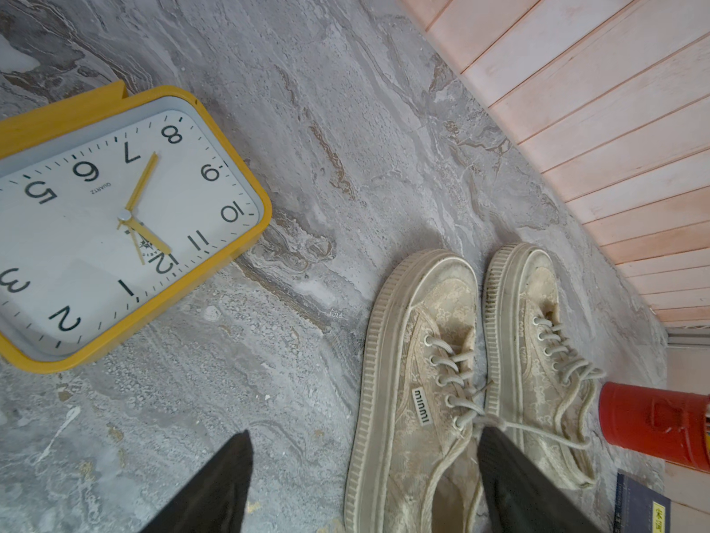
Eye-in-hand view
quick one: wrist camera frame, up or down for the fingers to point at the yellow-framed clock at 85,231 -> up
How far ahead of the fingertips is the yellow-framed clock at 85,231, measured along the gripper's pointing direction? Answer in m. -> 0.089 meters
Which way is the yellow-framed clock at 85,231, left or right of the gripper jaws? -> left
